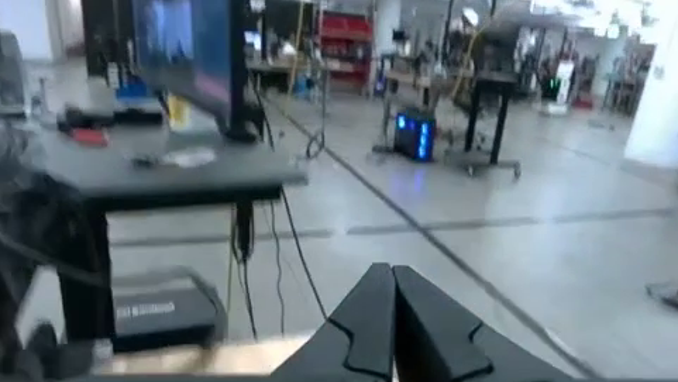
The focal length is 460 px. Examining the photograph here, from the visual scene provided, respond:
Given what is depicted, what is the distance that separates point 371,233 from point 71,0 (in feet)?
14.170

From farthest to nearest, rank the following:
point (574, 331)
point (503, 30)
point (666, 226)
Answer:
point (503, 30), point (666, 226), point (574, 331)

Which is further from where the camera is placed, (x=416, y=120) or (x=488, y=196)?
(x=416, y=120)

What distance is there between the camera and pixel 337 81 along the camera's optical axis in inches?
227.61

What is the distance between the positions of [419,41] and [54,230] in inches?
214.88

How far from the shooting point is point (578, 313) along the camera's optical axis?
228.8 cm

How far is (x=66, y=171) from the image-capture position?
0.741 meters

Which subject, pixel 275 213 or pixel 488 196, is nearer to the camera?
pixel 275 213

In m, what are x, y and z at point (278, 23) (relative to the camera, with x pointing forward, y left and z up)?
(5.398, 0.700, 1.946)

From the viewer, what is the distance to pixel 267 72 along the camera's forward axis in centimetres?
548.8

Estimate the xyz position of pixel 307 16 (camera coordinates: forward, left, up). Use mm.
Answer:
(5487, 362, 2063)

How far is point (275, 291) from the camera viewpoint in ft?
7.385

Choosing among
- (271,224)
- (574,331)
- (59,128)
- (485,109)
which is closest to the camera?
(59,128)

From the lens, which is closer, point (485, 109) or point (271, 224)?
point (271, 224)

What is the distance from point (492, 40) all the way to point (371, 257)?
2484 millimetres

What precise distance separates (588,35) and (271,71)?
3.913 m

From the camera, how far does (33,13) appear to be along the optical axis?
192.04 inches

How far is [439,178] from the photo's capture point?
421.4cm

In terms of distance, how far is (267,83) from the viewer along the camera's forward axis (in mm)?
5535

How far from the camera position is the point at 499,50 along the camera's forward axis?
4076 mm

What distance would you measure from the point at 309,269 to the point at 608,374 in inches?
57.98

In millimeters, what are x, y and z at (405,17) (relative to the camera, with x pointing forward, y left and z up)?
(5526, -798, 2074)

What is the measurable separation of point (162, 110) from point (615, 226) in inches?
136.37
